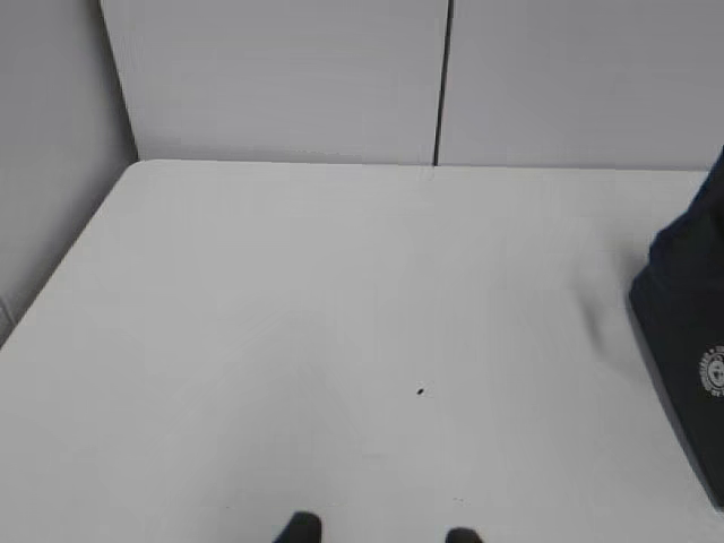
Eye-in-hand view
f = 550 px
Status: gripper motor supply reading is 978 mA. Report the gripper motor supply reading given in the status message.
The gripper motor supply reading is 978 mA.

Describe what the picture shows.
A mostly bare white surface with pale panels behind it, a dark item with a round white logo at the right edge, and two dark gripper tips at the bottom.

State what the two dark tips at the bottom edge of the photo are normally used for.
Gripping and picking up objects

Find the depth of the point at <705, 284>. Report lengths in inches. Roughly is fine.
About 16 in

Let me know the depth of the point at <360, 347>. Report lengths in inches. Roughly is fine.
About 18 in

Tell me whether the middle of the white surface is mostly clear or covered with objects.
The middle of the white surface is mostly clear, with just a tiny dark speck on it.

Tell me the distance from the camera to the small round white logo at <713, 375>. Report lengths in inches. Roughly is fine.
About 15 in

